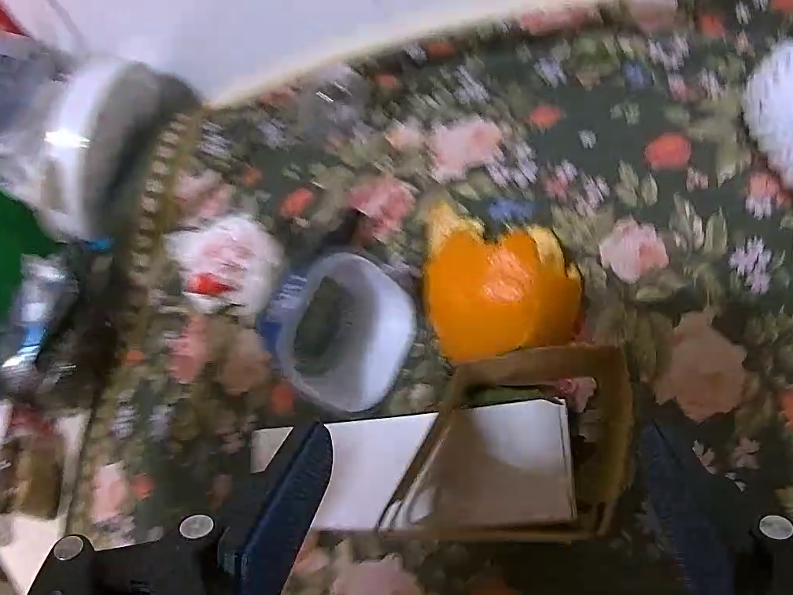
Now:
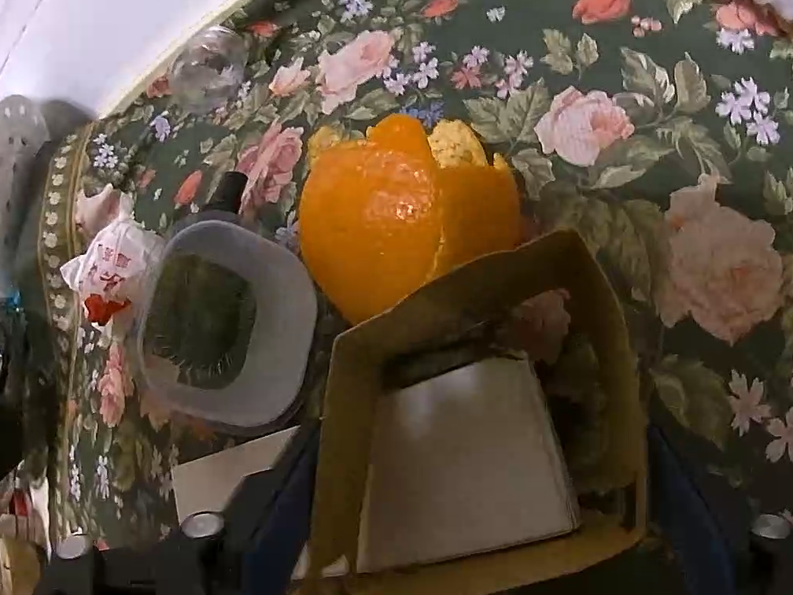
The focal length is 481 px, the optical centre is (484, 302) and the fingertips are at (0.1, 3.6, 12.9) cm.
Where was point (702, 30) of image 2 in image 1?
[736, 194]
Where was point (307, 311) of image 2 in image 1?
[403, 336]
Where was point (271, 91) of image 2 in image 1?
[389, 143]
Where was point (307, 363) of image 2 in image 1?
[397, 375]
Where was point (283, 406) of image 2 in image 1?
[372, 401]
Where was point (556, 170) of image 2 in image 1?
[607, 279]
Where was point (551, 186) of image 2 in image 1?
[601, 290]
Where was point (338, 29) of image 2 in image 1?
[454, 106]
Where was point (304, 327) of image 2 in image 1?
[398, 347]
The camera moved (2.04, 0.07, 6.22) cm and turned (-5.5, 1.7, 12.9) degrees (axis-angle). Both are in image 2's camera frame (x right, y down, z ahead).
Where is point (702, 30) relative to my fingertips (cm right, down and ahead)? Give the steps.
Match in image 1: (736, 194)
Lens distortion: too large to triangulate
Depth ≈ 14.3 cm
Right of the camera ≈ 8.0 cm
Down from the camera ≈ -10.0 cm
From the fingertips = (right, down, depth) - fingertips = (8.0, -10.0, 14.3) - (0.1, 3.6, 12.9) = (7.9, -13.6, 1.4) cm
Is that point where the fingertips would close? no
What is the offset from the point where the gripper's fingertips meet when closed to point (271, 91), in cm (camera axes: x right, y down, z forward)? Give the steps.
Match in image 1: (389, 143)
Lens distortion: too large to triangulate
Depth ≈ 23.6 cm
Right of the camera ≈ -12.1 cm
Down from the camera ≈ -12.0 cm
From the fingertips = (right, down, depth) - fingertips = (-12.1, -12.0, 23.6) - (0.1, 3.6, 12.9) = (-12.2, -15.6, 10.7) cm
Is that point where the fingertips would close? no
